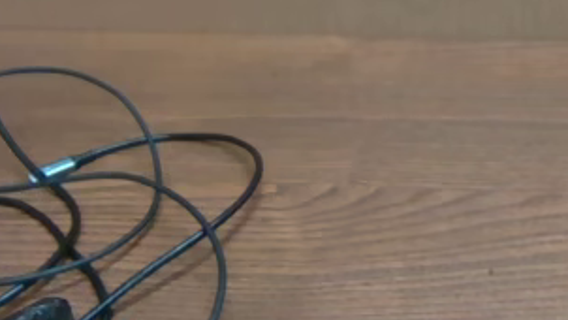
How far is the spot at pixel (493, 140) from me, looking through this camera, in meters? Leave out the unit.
0.434

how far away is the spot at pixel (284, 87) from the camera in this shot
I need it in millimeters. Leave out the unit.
529

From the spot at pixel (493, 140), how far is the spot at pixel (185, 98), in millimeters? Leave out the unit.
252

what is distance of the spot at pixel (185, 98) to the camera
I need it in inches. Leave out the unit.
20.5

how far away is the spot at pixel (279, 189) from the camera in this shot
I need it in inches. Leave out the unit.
16.1

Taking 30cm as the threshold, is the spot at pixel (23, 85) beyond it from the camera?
Yes

